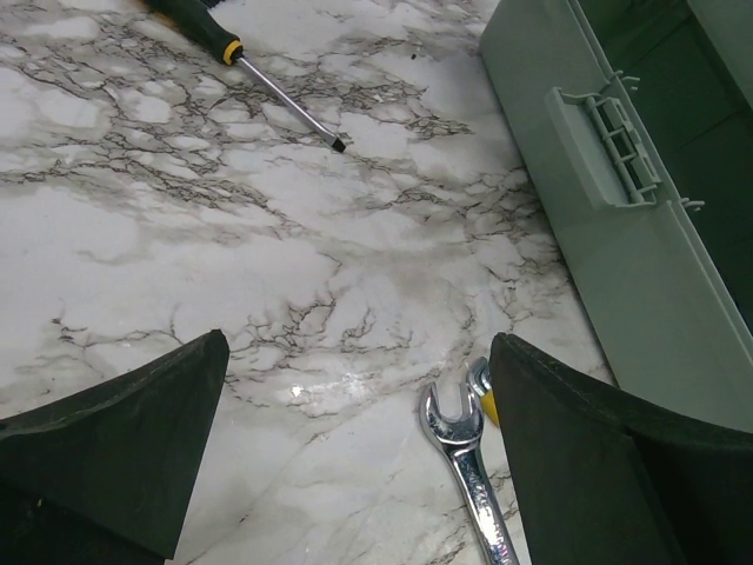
how far the wrench seen at x=455, y=438 from gripper fingers
A. 7.9 cm B. 3.9 cm C. 15.8 cm
C.

how far the black-yellow screwdriver from gripper fingers
A. 26.9 cm B. 40.1 cm
A.

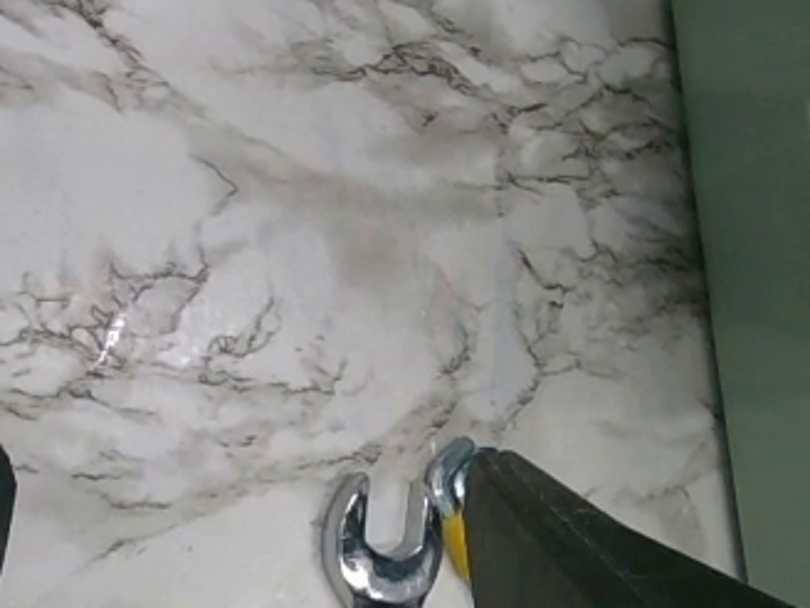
how far the chrome wrench from gripper fingers
A. 24.1 cm B. 16.6 cm
B.

